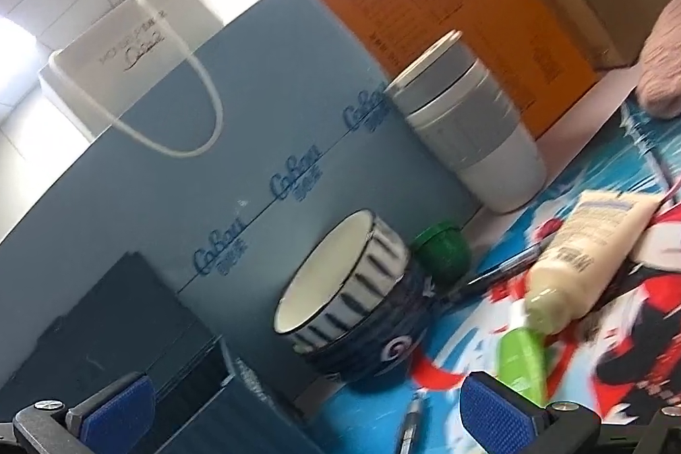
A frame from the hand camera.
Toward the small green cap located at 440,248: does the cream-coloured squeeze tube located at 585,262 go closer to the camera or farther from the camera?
farther
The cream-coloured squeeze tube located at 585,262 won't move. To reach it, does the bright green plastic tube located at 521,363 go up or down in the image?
up
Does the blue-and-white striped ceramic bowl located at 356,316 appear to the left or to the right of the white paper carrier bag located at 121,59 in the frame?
right
